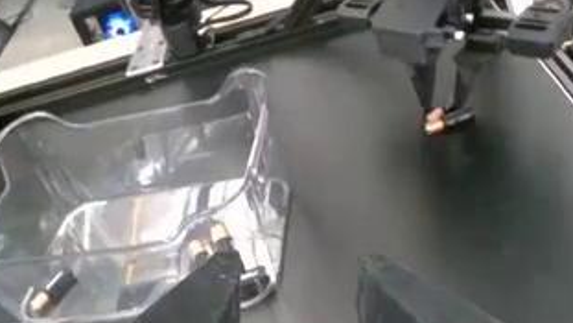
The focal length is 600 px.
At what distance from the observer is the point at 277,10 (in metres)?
0.843

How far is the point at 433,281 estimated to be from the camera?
433 mm

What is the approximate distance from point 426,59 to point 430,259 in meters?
0.146

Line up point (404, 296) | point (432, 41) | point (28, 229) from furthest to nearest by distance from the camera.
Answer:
point (28, 229) → point (432, 41) → point (404, 296)

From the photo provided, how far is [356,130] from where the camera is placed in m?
0.603

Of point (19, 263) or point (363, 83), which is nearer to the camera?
point (19, 263)

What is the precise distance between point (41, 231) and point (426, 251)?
0.363m

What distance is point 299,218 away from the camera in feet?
1.707

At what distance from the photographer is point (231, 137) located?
1.930 feet

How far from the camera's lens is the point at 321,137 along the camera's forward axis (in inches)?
23.96

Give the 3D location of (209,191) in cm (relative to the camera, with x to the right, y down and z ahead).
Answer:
(-7.6, 2.9, 57.8)

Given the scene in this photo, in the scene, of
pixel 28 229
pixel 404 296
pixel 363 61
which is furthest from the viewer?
pixel 363 61

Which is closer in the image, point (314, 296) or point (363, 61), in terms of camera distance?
point (314, 296)

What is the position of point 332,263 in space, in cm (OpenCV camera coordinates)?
(3.5, 8.0, 47.0)

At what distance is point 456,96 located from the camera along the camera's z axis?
20.79 inches

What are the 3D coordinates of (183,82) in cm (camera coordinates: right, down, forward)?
(-13.8, -10.5, 79.1)

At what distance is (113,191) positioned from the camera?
0.612m

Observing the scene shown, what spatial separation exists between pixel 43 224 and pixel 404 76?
40.7cm

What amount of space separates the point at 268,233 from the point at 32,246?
244 millimetres

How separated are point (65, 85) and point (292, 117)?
40.6 centimetres

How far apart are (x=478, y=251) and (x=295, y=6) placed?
453 mm

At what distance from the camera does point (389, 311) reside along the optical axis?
0.284ft

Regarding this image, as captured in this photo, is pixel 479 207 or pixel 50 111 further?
pixel 50 111
